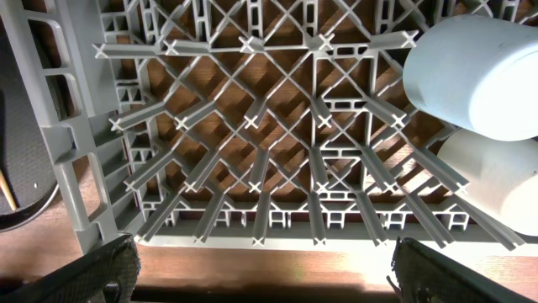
Question: When packing items in order from the camera's right side to its left side, would the gripper be packed after the light-blue cup at pixel (479, 76)?
Answer: yes

Question: If the camera rolled a half turn around its lens axis, which side of the image would the light-blue cup at pixel (479, 76) be on, left or right?
Answer: left

Question: Suppose someone pokes the cream-white cup at pixel (504, 198) so it slides right in the picture; does it go toward the centre or away from the centre of the frame?
Answer: away from the centre

